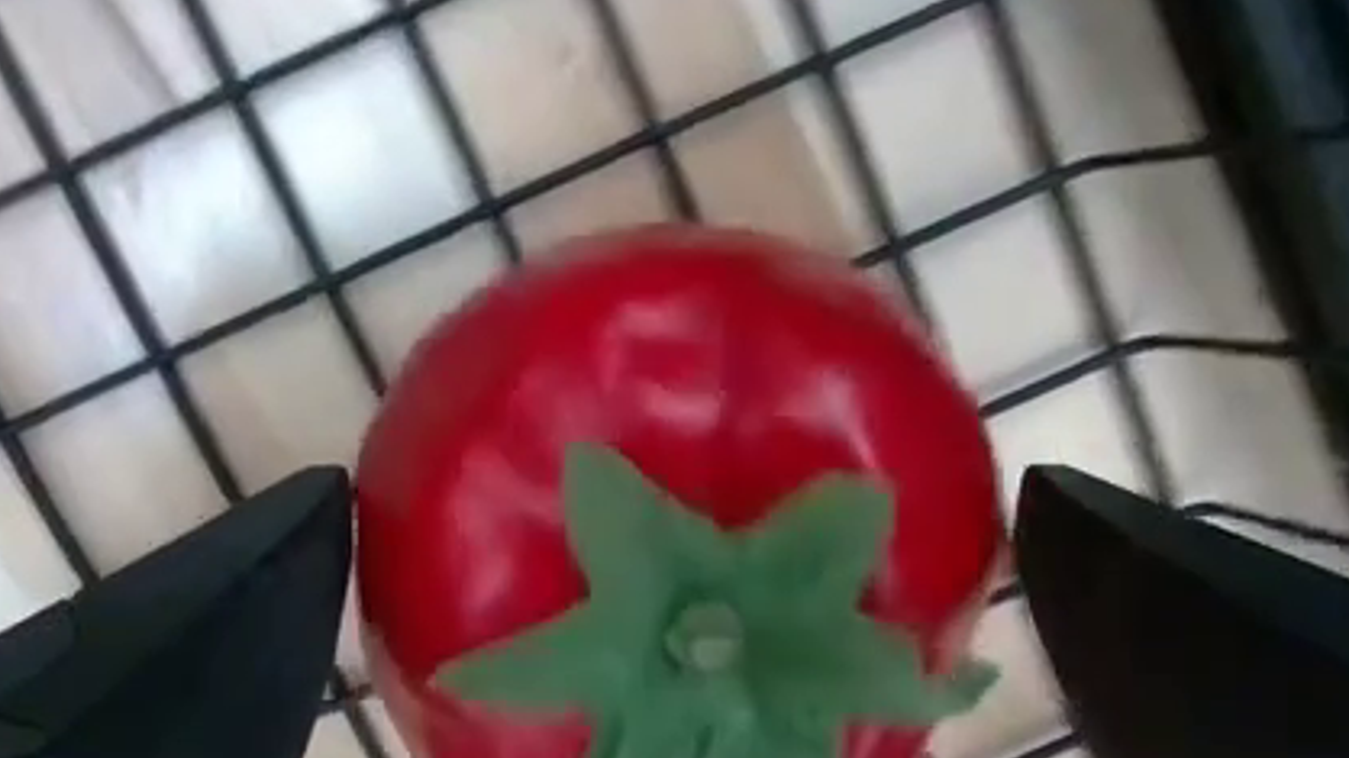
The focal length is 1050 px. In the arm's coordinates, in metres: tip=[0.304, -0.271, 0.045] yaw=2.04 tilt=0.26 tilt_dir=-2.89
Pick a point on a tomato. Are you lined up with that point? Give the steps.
Tomato: pixel (685, 530)
Spot straight below the gripper: (710, 520)
Gap right in the image ≈ -0.005 m
Gap up in the image ≈ 0.005 m
Image right, in the arm's axes = (cos(yaw), sin(yaw)) = (cos(2.04), sin(2.04)) = (-0.452, 0.892)
Image up, in the arm's axes = (-sin(yaw), cos(yaw)) = (-0.892, -0.452)
Move = gap right · image right + gap up · image up = -0.005 · (-0.452, 0.892) + 0.005 · (-0.892, -0.452) = (-0.002, -0.007) m
New position = tip + move = (0.304, -0.271) + (-0.002, -0.007) = (0.302, -0.278) m
Distance to move = √((-0.002)² + (-0.007)²) = 0.007 m
Lined up (within 0.02 m)? 0.007 < 0.02, so yes
